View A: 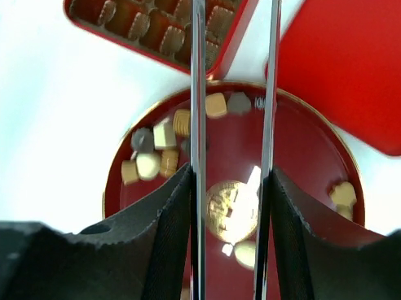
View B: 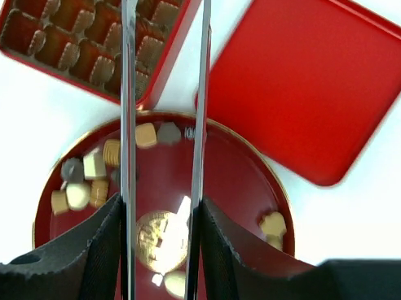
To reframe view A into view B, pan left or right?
right
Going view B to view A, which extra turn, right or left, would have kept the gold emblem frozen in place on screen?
right
